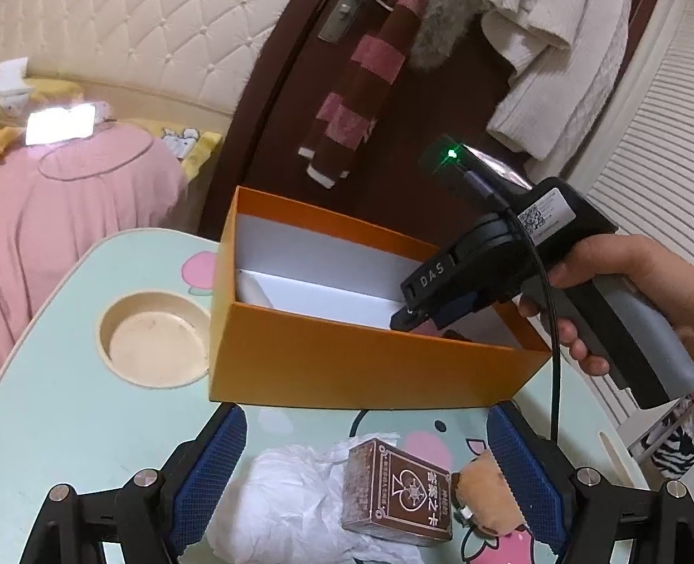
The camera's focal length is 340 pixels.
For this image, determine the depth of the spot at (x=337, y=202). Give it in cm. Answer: Close to 79 cm.
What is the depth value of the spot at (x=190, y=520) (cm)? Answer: It's about 6 cm away.
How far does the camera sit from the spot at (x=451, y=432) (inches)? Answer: Somewhere near 8 in.
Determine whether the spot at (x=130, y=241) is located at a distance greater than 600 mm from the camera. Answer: No
